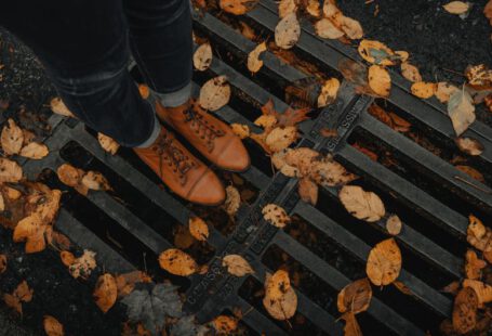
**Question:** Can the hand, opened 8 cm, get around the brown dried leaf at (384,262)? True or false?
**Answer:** true

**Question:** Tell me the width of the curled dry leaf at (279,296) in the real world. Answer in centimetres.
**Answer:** 6.1 cm

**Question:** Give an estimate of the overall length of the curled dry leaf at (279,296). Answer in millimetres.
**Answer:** 88 mm

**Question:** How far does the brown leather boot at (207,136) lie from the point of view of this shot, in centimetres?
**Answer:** 126.5 cm

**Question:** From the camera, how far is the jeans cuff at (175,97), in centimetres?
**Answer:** 119.5 cm

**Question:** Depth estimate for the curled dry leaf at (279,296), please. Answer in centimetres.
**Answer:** 120.4 cm

